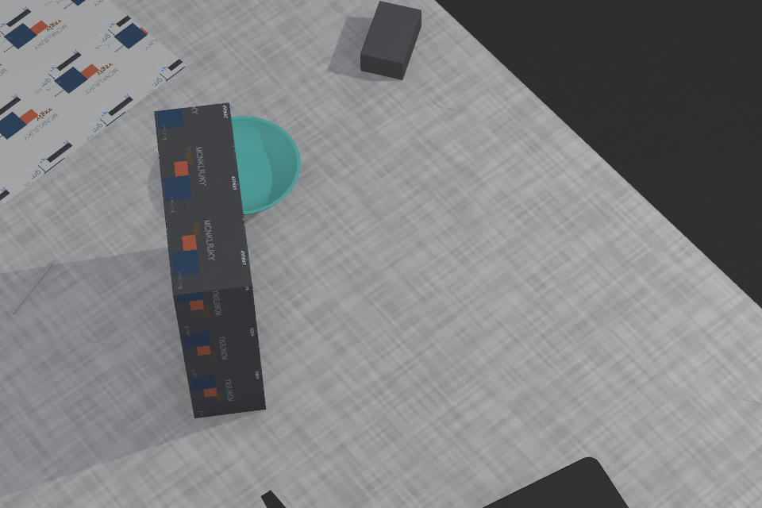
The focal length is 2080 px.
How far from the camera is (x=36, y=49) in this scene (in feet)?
6.100

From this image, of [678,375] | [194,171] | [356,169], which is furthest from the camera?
[356,169]

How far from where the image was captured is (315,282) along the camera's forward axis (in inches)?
68.00

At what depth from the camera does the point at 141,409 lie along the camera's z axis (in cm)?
166.5

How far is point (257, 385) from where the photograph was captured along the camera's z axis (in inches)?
64.09

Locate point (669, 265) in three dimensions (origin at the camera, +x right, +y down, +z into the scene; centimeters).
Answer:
(24.1, 1.0, 173.4)

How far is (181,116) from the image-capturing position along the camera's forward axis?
158.3 centimetres

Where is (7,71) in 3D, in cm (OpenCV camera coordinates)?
(-33.2, -16.2, 184.6)

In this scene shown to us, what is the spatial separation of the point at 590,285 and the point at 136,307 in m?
0.376

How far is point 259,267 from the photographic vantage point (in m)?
1.735

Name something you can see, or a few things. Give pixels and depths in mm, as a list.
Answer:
- box (390, 40): 1830 mm

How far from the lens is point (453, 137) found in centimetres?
180.6

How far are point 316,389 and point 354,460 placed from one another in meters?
0.071

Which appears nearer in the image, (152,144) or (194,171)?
(194,171)

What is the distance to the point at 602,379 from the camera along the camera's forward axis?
66.02 inches

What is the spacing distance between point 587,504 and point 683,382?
5.58 inches

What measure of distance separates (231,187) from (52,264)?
25.6 centimetres
